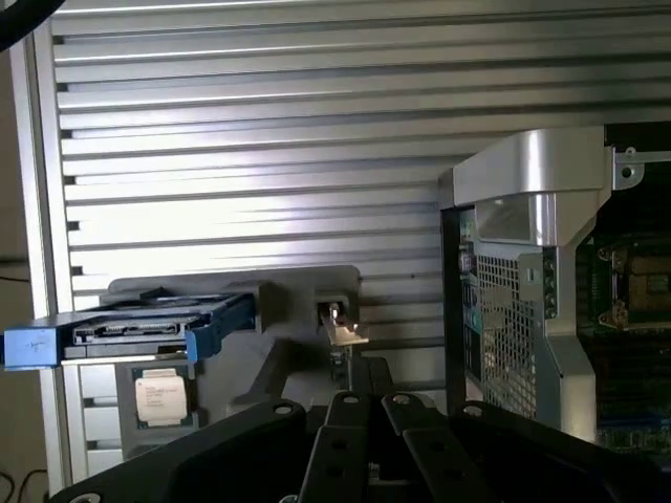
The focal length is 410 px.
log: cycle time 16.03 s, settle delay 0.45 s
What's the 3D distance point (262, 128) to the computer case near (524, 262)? 24.6 cm
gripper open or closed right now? Closed, or nearly so
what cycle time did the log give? The cycle time was 16.03 s.
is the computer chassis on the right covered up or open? Open, insides showing
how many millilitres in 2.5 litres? 2500 mL
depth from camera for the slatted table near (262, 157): 36.0 cm
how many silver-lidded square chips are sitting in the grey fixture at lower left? There is one.
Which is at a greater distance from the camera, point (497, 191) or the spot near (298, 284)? The spot near (298, 284)
